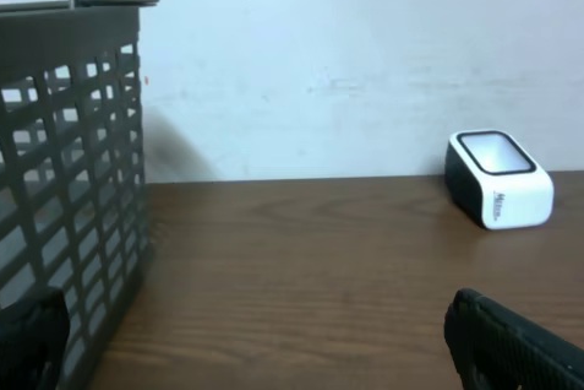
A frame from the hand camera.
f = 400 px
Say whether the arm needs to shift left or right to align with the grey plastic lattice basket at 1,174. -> left
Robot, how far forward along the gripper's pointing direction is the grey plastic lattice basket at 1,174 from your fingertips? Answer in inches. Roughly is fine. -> 4 inches
